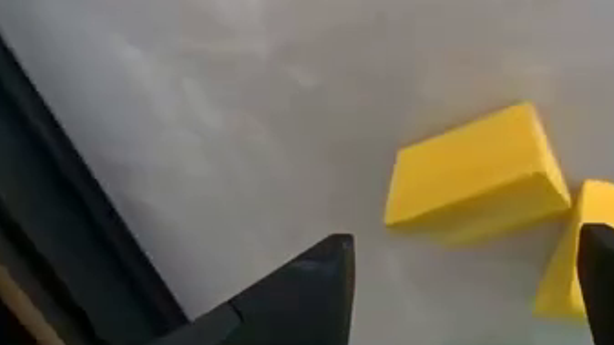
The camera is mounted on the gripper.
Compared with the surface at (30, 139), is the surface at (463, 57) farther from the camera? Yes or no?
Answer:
no
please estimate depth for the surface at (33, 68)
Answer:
~0.145 m
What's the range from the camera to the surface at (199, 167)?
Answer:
~0.152 m
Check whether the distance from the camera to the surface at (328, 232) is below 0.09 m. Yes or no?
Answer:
no
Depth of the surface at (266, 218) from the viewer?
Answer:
~0.156 m
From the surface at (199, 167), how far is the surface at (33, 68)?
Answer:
~0.043 m
